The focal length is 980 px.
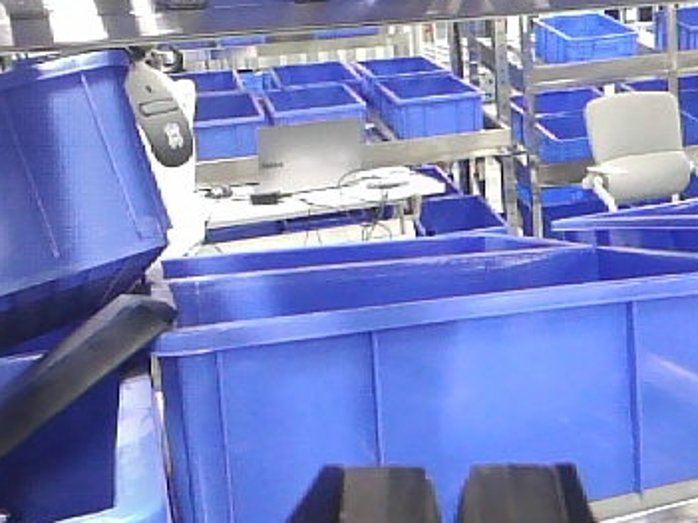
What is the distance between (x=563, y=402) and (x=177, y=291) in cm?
43.4

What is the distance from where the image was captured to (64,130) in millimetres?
895

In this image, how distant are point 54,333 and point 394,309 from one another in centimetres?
42.2

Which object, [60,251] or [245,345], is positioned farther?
[60,251]

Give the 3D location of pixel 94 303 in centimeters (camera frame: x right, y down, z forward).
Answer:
(-24.4, 4.0, 97.8)

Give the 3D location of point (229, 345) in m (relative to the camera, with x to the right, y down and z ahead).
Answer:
(-0.076, 0.054, 0.645)

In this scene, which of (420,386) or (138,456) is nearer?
(138,456)

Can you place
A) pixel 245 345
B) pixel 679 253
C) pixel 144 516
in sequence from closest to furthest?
1. pixel 144 516
2. pixel 245 345
3. pixel 679 253

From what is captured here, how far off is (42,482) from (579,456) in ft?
1.342

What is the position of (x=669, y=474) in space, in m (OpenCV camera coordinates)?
(0.246, 0.164, 0.744)

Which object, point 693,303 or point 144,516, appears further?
point 693,303

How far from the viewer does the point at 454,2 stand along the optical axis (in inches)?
51.28

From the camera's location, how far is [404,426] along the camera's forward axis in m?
0.684

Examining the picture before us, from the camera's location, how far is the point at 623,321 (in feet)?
2.358

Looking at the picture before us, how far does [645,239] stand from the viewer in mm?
996

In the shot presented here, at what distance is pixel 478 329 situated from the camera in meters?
0.691

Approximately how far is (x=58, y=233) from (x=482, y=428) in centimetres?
42.0

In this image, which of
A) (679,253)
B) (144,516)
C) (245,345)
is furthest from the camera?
(679,253)

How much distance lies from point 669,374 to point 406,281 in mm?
359

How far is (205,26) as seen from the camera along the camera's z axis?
48.82 inches

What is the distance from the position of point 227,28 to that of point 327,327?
0.677m

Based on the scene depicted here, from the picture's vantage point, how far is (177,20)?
4.047 feet

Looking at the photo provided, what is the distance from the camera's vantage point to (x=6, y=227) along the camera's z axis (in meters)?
0.876
